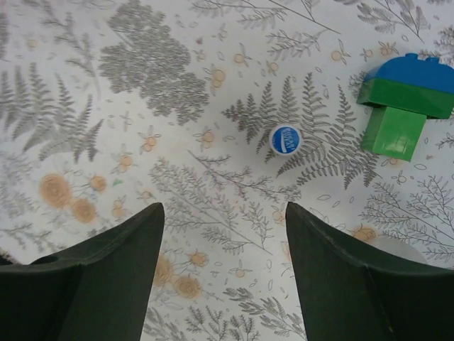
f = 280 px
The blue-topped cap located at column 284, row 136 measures 2.9 centimetres across.
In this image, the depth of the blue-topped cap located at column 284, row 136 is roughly 26.6 centimetres.
